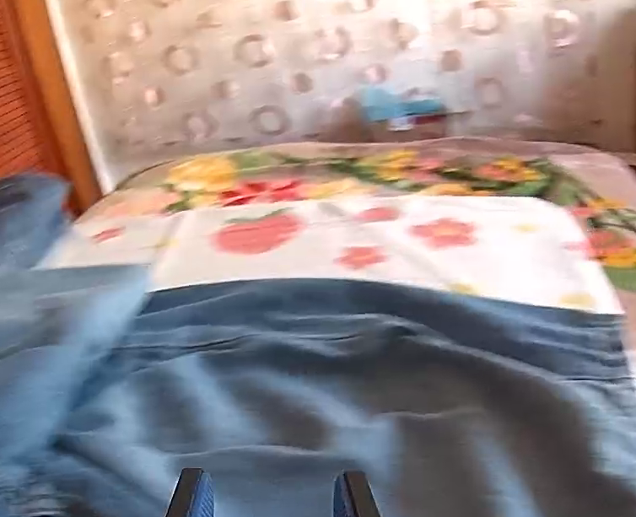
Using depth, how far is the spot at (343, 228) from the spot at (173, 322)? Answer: 17.7 centimetres.
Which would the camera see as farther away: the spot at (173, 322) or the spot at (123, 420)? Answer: The spot at (173, 322).
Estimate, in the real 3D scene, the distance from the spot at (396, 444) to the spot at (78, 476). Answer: 14.5 centimetres.
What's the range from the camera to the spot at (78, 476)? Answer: 19.6 centimetres.
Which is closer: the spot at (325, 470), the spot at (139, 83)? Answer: The spot at (325, 470).
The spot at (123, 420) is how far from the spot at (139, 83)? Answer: 225.1 centimetres.
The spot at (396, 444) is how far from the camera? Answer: 22.0 centimetres.
